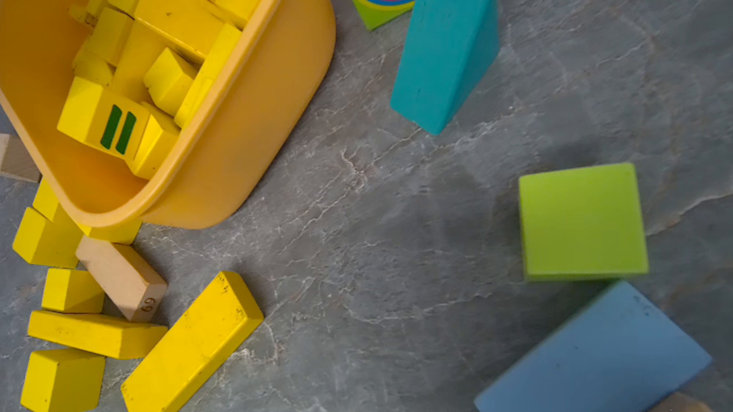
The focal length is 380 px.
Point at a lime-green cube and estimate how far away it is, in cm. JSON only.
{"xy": [582, 221], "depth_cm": 11.3}
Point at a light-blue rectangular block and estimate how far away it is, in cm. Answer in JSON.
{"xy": [619, 358], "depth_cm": 11.4}
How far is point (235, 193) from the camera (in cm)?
19.0
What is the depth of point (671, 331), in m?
0.110
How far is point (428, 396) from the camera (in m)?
0.151
